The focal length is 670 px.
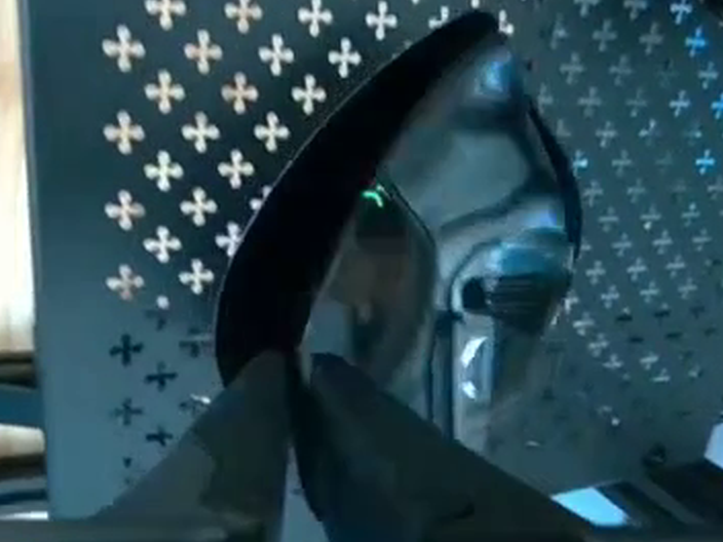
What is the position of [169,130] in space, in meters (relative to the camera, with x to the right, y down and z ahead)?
(-0.040, -0.029, 0.134)

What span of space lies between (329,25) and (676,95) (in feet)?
0.35

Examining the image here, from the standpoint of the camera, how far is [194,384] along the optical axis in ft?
0.52

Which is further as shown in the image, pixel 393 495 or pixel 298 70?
pixel 298 70

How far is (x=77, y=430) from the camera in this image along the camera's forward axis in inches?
5.81

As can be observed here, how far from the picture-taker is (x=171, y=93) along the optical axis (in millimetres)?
132

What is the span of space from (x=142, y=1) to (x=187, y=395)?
0.295 ft

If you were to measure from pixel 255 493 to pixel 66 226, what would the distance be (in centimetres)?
9.2

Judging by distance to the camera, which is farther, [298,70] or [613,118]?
[613,118]

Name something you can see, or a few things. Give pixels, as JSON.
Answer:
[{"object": "round plate", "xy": [411, 267]}]

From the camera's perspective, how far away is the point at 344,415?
84 mm

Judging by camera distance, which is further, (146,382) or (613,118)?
(613,118)

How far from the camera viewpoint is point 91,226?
5.24 inches

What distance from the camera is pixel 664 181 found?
0.21 meters

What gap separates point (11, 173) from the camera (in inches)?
10.11

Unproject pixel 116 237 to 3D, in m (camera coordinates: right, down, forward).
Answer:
(-0.053, -0.007, 0.137)

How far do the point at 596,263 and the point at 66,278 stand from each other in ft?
0.49

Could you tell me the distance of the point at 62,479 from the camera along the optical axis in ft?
0.49
